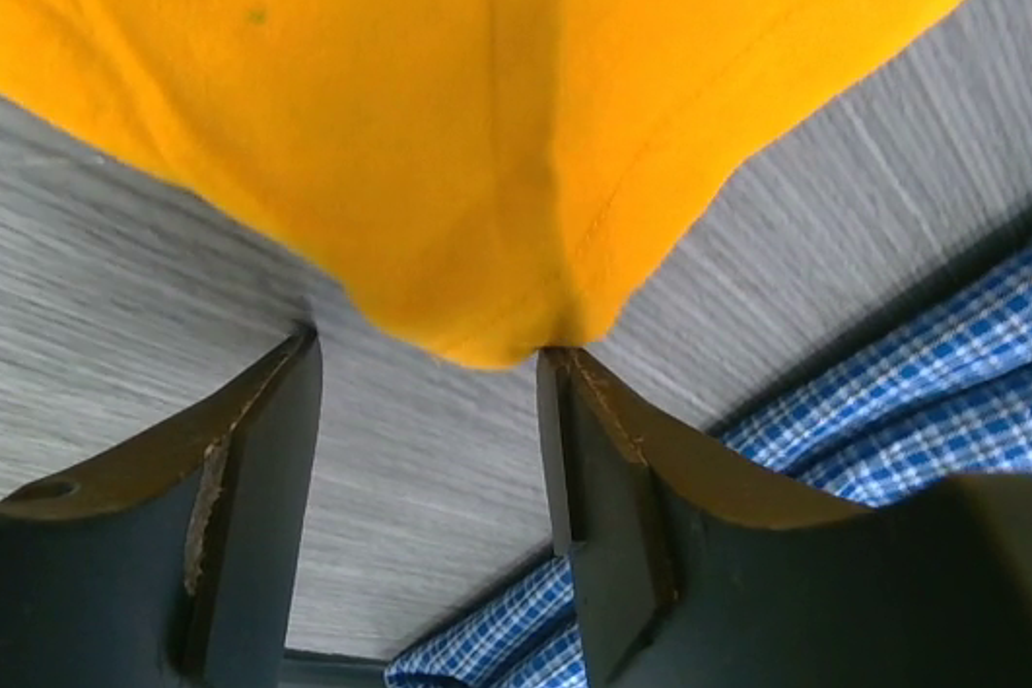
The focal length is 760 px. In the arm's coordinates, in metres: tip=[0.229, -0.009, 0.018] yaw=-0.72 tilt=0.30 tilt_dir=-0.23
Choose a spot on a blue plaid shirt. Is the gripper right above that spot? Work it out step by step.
Blue plaid shirt: at (910, 403)
Where the gripper would land: (429, 348)
Offset right in the picture ≈ 0.121 m
Offset up in the picture ≈ -0.041 m
Picture right, in the arm's axes = (cos(yaw), sin(yaw)) = (cos(-0.72), sin(-0.72)) = (0.752, -0.659)
Picture up, in the arm's axes = (-sin(yaw), cos(yaw)) = (0.659, 0.752)
Move = offset right × picture right + offset up × picture up = 0.121 × (0.752, -0.659) + (-0.041) × (0.659, 0.752) = (0.064, -0.111) m
New position = tip + move = (0.229, -0.009) + (0.064, -0.111) = (0.293, -0.120) m
Length of the move = √(0.064² + (-0.111)²) = 0.128 m
Lined up (within 0.02 m)? 0.128 ≥ 0.02, so no
